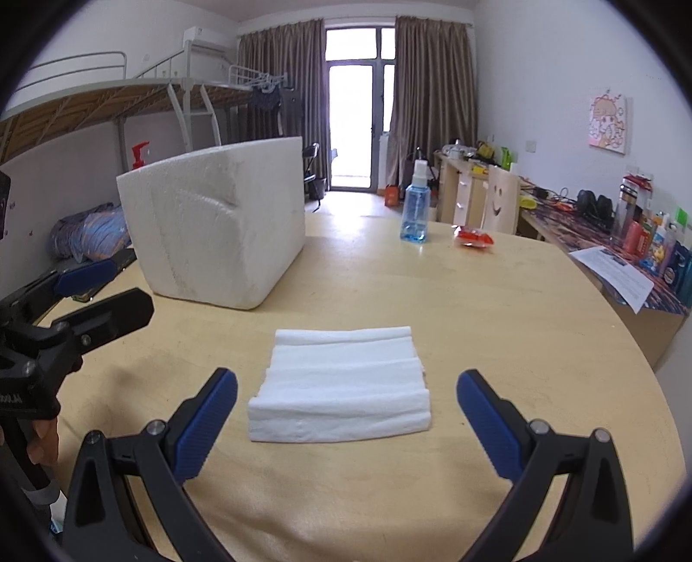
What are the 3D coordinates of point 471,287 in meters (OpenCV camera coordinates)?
(0.154, -0.009, 0.304)

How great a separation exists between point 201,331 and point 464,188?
1.758 m

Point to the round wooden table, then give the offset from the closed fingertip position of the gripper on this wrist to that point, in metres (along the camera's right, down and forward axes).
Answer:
(497, 311), offset (0.167, -0.017, 0.133)

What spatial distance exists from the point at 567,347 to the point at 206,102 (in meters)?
2.373

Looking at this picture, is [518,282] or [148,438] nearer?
[148,438]

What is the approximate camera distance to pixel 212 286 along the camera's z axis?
25.1cm

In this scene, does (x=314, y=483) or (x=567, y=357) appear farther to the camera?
(x=567, y=357)

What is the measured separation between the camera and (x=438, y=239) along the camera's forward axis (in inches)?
16.58

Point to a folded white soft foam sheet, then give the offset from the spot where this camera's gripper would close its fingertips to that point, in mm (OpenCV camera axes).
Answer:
(341, 384), offset (-5, 24, 44)

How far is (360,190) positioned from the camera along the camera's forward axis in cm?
366.0

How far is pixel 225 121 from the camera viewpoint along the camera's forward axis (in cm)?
296.5

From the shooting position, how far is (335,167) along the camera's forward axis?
11.762ft

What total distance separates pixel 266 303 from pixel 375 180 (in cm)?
369.9

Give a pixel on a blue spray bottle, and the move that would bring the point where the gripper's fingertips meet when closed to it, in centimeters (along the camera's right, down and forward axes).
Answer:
(414, 207), offset (10.4, -17.0, 25.3)

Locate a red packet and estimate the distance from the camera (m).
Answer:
[473,237], 0.381 m

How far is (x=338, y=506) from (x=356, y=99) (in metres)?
4.000

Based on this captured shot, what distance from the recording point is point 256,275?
0.252 m

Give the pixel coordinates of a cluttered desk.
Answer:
(603, 237)

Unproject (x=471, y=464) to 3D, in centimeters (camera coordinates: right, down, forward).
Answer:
(8.1, 11.0, 13.2)

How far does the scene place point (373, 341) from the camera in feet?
0.712

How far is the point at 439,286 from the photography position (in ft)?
0.996

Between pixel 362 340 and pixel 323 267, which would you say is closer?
pixel 362 340
